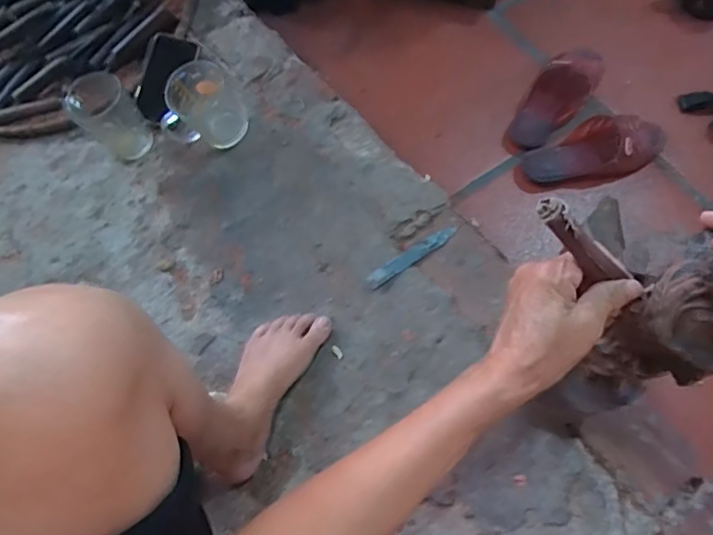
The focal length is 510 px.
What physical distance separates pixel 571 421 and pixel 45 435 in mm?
559

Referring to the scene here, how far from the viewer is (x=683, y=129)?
81.9cm

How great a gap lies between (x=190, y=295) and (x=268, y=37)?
0.42 meters

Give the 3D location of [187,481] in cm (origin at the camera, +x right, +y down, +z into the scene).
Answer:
(-10.2, 12.9, 30.8)

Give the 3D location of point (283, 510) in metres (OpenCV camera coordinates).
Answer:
(-0.050, 0.165, 0.349)

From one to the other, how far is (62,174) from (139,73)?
0.19 meters

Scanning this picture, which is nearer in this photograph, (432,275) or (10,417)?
(10,417)

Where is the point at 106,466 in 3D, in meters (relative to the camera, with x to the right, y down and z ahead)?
(-0.117, 0.093, 0.238)

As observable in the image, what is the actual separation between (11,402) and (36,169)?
68.5 centimetres

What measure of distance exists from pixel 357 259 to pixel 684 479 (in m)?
0.46

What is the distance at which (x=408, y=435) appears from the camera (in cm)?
35.1

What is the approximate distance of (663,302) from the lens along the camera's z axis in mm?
363

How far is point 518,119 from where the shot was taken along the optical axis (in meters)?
0.81

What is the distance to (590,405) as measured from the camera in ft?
1.61

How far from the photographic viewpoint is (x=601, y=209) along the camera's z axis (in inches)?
28.94

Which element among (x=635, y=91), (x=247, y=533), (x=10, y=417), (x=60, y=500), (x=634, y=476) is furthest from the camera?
(x=635, y=91)

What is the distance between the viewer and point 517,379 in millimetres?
342

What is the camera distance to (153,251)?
71.4 centimetres

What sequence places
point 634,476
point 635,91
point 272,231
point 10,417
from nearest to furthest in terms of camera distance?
point 10,417
point 634,476
point 272,231
point 635,91

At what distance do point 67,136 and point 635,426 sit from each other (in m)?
0.88

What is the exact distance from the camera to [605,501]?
0.57 meters

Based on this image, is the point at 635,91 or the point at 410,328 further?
the point at 635,91
